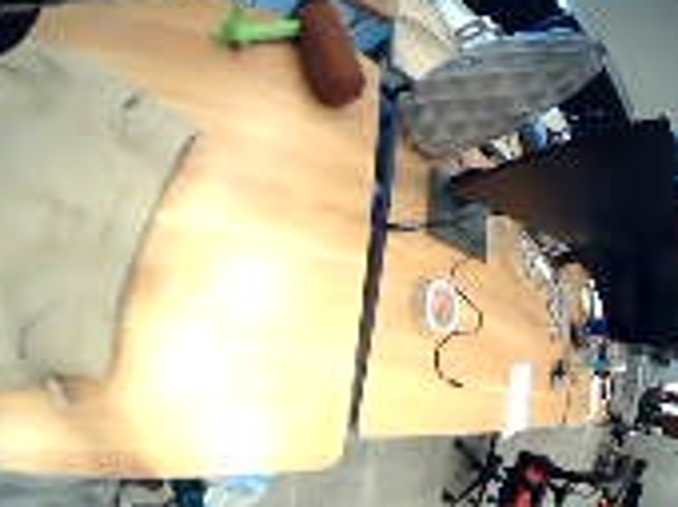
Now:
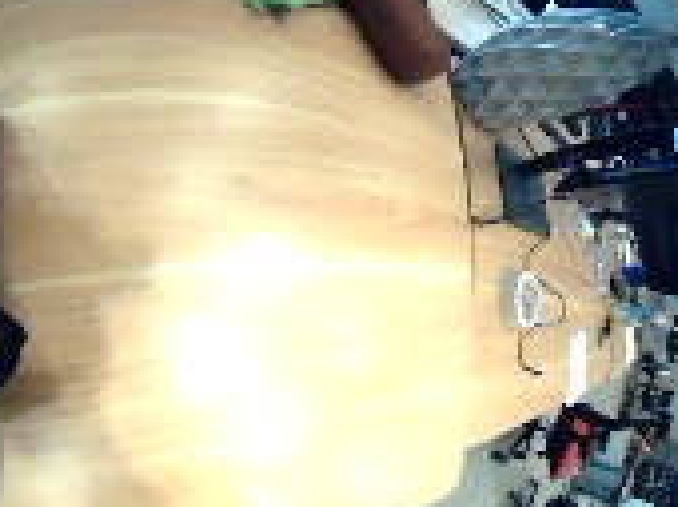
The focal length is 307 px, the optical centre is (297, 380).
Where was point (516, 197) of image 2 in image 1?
[443, 215]
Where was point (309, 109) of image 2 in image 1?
[238, 120]
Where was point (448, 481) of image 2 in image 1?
[335, 452]
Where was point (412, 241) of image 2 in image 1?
[306, 222]
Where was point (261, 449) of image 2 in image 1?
[144, 349]
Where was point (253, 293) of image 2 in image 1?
[162, 233]
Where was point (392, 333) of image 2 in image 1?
[275, 287]
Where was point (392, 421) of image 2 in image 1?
[267, 362]
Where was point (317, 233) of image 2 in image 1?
[221, 202]
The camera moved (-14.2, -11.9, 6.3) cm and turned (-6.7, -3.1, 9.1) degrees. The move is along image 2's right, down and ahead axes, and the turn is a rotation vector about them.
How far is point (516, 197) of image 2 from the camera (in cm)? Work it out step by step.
Match in image 1: (443, 215)
Lens distortion: too large to triangulate
Estimated depth: about 46.4 cm
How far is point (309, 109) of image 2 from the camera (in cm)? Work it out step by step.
Match in image 1: (238, 120)
Lens distortion: too large to triangulate
Estimated depth: about 25.4 cm
